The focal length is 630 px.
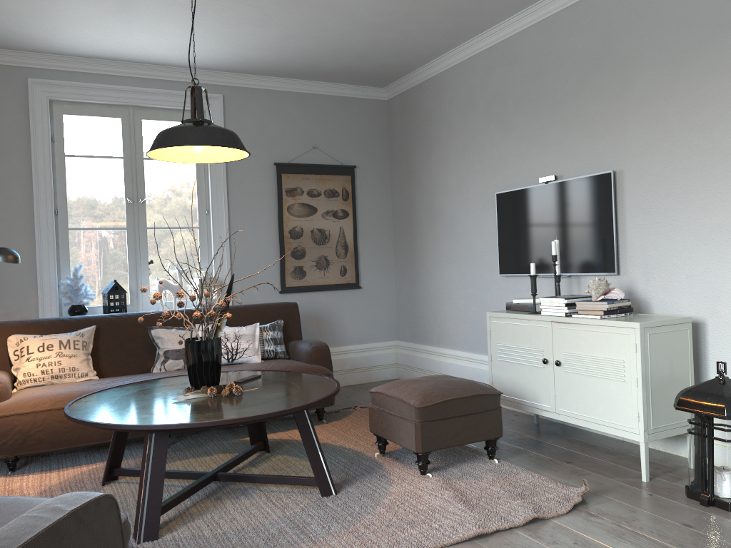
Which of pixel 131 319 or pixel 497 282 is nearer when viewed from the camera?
pixel 131 319

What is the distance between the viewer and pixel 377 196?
235 inches

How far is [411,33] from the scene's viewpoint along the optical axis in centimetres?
455

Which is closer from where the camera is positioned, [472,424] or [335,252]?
[472,424]

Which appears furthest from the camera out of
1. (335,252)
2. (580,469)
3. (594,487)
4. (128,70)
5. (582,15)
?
(335,252)

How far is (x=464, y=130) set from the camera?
4.98 meters

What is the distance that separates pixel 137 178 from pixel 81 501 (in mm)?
3907

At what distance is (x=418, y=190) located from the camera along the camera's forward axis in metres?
5.61

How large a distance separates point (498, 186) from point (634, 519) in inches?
104

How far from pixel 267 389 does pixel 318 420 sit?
1.36 m

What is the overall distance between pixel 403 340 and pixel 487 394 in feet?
8.86

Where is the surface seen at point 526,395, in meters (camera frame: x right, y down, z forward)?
(0.94, 0.74, 3.70)

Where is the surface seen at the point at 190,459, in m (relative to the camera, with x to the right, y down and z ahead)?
(-1.00, 1.09, 3.63)

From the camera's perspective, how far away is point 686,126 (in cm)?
329

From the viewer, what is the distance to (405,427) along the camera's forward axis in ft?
10.4

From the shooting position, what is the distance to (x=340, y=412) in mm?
4669

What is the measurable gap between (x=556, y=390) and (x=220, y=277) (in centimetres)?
294

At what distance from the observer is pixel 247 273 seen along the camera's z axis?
539 cm

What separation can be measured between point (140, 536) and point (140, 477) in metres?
0.23

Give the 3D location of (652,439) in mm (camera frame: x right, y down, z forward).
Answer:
(1361, 804, 3006)

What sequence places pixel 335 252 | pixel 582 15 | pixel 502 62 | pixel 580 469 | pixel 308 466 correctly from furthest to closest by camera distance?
pixel 335 252 → pixel 502 62 → pixel 582 15 → pixel 308 466 → pixel 580 469

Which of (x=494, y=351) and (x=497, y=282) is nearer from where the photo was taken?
(x=494, y=351)

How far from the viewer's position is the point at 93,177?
192 inches
